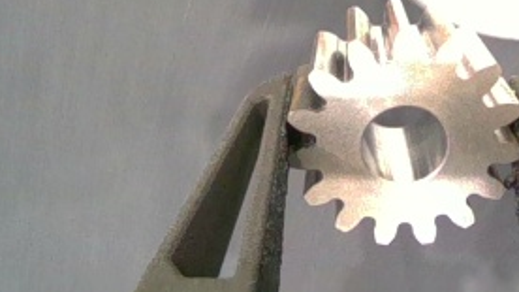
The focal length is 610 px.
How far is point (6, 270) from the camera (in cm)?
20.7
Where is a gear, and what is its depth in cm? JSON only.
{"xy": [373, 85], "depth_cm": 10.3}
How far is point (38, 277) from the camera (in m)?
0.208
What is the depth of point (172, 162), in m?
0.199
